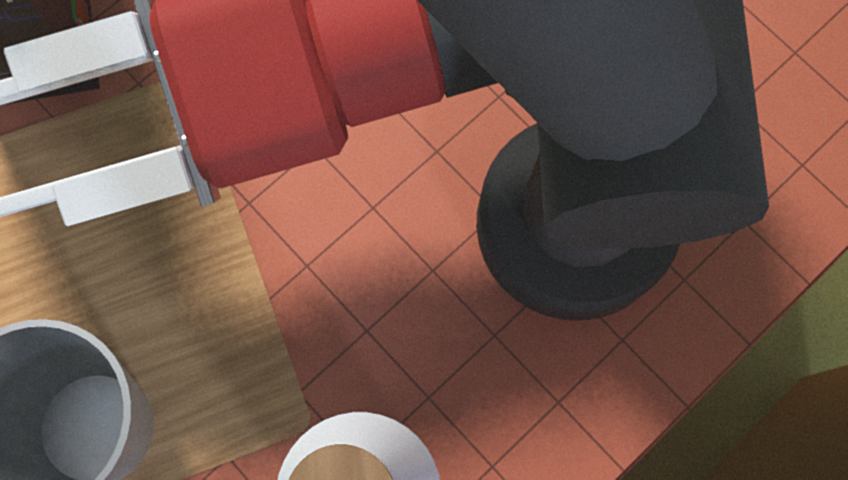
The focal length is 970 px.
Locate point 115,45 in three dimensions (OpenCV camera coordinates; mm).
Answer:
(-122, -77, 382)

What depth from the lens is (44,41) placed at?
1.251ft

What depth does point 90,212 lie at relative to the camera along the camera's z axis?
39.3 centimetres

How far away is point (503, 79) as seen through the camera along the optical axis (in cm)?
26.6

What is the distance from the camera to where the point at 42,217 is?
0.51 m

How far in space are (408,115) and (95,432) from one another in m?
0.23

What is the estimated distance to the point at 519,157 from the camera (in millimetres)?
490

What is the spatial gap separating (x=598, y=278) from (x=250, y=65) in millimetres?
203

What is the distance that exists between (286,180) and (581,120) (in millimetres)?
269

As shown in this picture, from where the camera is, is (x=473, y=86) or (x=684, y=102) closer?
(x=684, y=102)

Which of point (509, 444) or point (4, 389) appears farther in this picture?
point (509, 444)

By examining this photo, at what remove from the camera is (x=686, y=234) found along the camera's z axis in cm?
36.6

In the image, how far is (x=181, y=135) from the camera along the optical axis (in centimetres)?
39.4

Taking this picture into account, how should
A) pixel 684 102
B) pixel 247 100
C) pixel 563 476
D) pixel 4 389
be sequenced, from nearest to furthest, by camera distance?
pixel 684 102 → pixel 247 100 → pixel 4 389 → pixel 563 476

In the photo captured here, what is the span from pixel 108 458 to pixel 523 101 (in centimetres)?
30.9

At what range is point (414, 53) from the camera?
1.219 ft

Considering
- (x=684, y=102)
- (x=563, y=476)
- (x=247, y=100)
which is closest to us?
(x=684, y=102)

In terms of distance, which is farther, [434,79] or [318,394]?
[318,394]

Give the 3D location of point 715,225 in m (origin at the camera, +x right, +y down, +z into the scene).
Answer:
(0.107, -0.005, 0.355)

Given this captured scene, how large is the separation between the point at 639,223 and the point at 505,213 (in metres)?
0.14

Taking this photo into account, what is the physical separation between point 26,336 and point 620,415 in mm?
287

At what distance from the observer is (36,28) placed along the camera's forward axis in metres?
0.46

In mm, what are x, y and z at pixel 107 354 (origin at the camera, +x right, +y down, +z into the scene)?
(-135, 49, 412)
